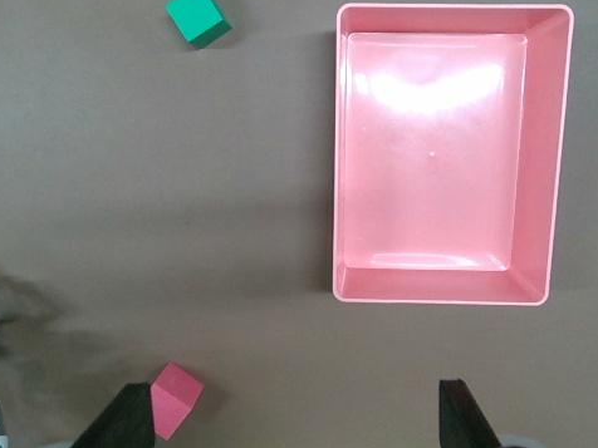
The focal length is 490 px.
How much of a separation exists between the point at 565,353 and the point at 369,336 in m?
0.266

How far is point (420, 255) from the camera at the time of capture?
2.076 ft

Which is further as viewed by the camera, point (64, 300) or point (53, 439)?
point (53, 439)

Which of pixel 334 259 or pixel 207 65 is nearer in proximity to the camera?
pixel 334 259

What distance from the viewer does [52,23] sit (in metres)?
0.617

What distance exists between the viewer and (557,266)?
61.5cm

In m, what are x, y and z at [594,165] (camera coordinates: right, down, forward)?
(0.371, -0.074, 0.583)

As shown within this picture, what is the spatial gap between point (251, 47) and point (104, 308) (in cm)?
40.6

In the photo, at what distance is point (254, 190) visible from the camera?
635 millimetres

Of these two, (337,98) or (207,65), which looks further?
(207,65)

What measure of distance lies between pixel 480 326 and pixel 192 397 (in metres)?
0.397

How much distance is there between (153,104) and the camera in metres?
0.625

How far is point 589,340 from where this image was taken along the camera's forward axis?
63.1 cm

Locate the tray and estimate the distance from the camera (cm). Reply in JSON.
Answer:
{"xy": [552, 160], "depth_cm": 50.9}

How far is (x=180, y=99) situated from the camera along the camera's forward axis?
0.621 metres

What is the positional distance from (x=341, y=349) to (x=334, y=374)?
0.039 metres

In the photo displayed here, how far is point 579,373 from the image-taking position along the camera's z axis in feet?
2.105

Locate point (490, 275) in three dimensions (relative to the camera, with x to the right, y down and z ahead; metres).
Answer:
(0.246, 0.066, 0.612)
